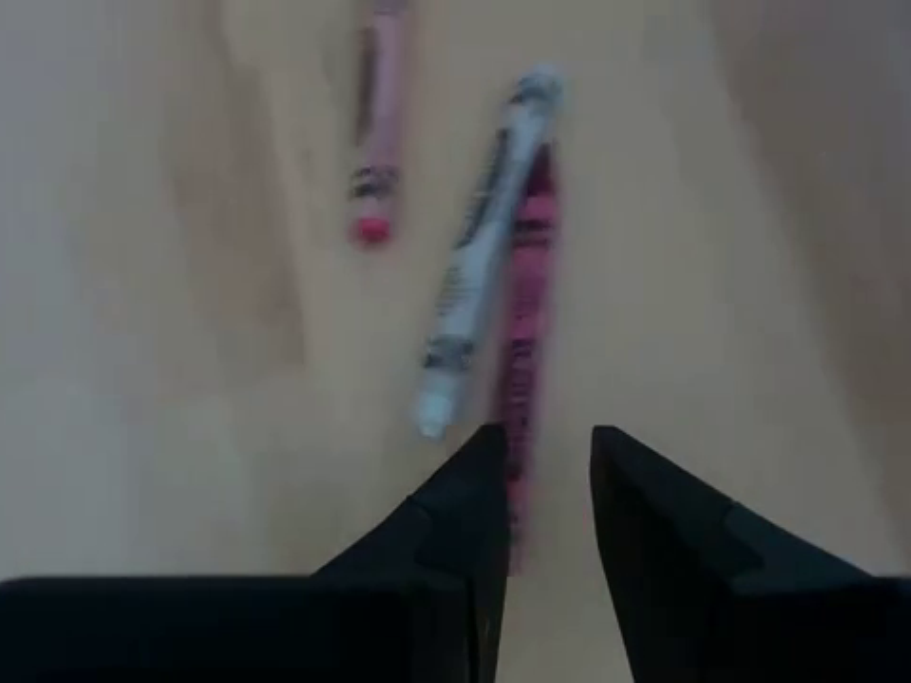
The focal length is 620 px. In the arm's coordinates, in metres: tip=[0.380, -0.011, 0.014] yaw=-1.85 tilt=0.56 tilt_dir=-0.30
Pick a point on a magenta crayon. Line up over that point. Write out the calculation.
Magenta crayon: at (526, 332)
Going straight down, the gripper lands at: (545, 453)
Offset right in the image ≈ -0.004 m
Offset up in the image ≈ 0.025 m
Image right, in the arm's axes = (cos(yaw), sin(yaw)) = (cos(-1.85), sin(-1.85)) = (-0.276, -0.961)
Image up, in the arm's axes = (-sin(yaw), cos(yaw)) = (0.961, -0.276)
Move = offset right × image right + offset up × image up = -0.004 × (-0.276, -0.961) + 0.025 × (0.961, -0.276) = (0.025, -0.003) m
New position = tip + move = (0.380, -0.011) + (0.025, -0.003) = (0.405, -0.014) m
Distance to move = √(0.025² + (-0.003)²) = 0.025 m
Lined up already (within 0.02 m)? 0.025 ≥ 0.02, so no
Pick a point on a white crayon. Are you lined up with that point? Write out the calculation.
White crayon: at (483, 257)
Going straight down, the gripper lands at: (545, 453)
Offset right in the image ≈ -0.014 m
Offset up in the image ≈ 0.041 m
Image right, in the arm's axes = (cos(yaw), sin(yaw)) = (cos(-1.85), sin(-1.85)) = (-0.276, -0.961)
Image up, in the arm's axes = (-sin(yaw), cos(yaw)) = (0.961, -0.276)
Move = offset right × image right + offset up × image up = -0.014 × (-0.276, -0.961) + 0.041 × (0.961, -0.276) = (0.043, 0.002) m
New position = tip + move = (0.380, -0.011) + (0.043, 0.002) = (0.423, -0.009) m
Distance to move = √(0.043² + 0.002²) = 0.043 m
Lined up (within 0.02 m)? 0.043 ≥ 0.02, so no
